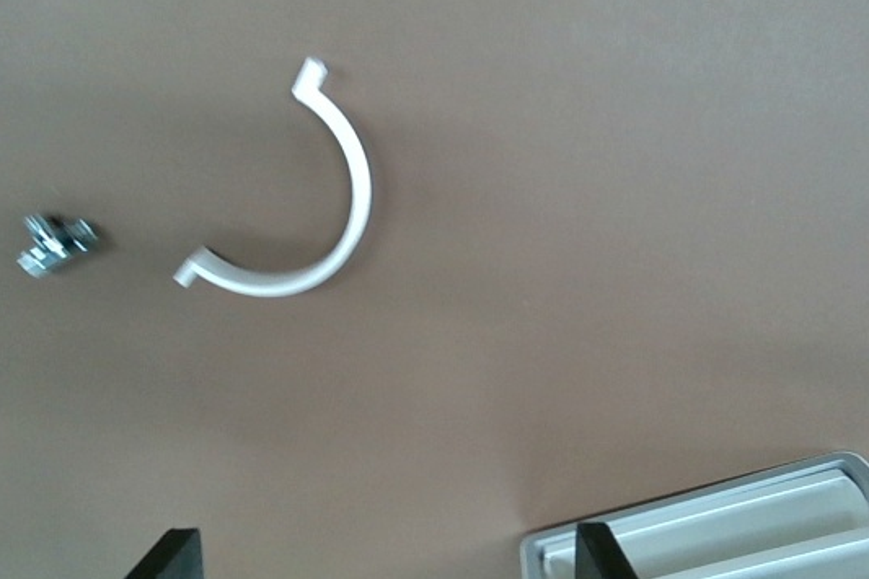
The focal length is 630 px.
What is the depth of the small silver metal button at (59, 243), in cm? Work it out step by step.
True size ~ 3.8 cm
Endpoints: (56, 268), (62, 220)
Size in pixels = sqrt((62 - 56)**2 + (268 - 220)**2) = 48 px
Depth = focal length * true size / size in pixels = 630 * 3.8 / 48 = 49.9 cm
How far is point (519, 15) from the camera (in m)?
0.410
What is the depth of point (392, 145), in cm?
44.7
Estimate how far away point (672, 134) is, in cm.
42.9
